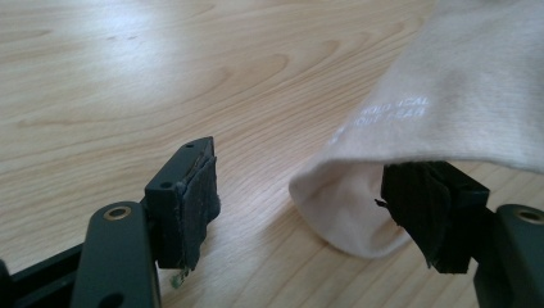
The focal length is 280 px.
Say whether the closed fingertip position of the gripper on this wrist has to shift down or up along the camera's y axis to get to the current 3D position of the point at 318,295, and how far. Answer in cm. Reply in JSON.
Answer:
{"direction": "down", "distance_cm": 4.6}

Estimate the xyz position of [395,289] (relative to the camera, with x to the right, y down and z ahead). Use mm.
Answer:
(51, 55, 113)

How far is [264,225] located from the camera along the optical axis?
11.5cm

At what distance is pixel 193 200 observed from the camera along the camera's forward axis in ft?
0.238

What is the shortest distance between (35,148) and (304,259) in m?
0.116

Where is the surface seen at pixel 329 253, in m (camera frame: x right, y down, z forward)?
(0.024, 0.041, 0.115)

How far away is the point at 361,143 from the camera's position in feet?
0.243

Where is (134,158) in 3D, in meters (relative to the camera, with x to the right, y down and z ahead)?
(-0.058, 0.002, 0.117)

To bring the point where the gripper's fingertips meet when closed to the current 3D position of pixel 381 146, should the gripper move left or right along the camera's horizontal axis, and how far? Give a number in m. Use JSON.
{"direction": "right", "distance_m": 0.018}

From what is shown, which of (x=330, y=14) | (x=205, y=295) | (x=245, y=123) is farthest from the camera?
(x=330, y=14)

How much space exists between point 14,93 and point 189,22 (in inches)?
3.90

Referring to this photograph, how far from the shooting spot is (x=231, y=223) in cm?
11.2

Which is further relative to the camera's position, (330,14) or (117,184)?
(330,14)

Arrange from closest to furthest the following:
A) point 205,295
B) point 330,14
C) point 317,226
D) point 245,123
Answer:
point 205,295, point 317,226, point 245,123, point 330,14

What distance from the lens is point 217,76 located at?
0.155 m

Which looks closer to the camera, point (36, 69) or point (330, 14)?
point (36, 69)

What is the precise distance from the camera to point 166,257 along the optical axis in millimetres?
70

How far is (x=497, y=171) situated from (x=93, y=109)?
22.4cm

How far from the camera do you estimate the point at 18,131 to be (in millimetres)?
112

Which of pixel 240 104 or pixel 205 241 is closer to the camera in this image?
pixel 205 241

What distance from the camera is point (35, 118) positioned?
117 millimetres

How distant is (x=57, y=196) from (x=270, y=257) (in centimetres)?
8.3

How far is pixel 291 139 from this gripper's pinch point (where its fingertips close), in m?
0.034

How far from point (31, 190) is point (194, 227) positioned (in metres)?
0.072

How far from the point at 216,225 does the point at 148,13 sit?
14.2 cm

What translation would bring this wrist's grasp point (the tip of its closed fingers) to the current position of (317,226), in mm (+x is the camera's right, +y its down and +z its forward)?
(10, 23, 4)

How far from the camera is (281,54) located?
0.591 feet
